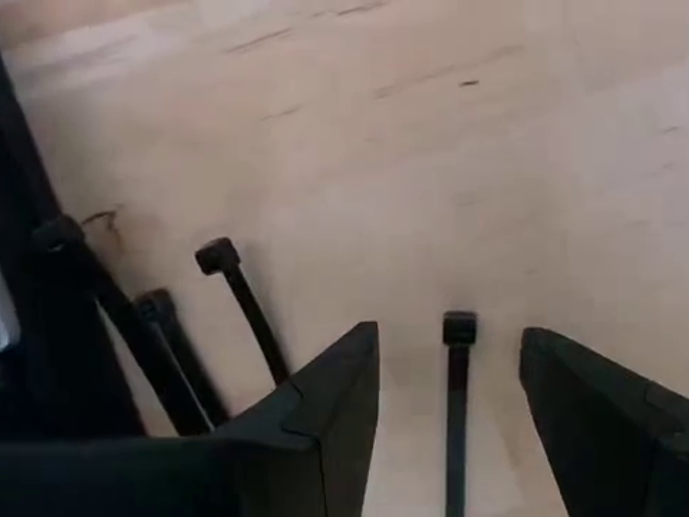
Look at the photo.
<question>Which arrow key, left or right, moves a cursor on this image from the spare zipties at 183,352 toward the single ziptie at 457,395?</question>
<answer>Right.</answer>
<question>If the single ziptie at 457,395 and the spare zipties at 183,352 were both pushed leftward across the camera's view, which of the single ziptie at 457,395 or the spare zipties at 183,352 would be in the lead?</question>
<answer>The spare zipties.</answer>
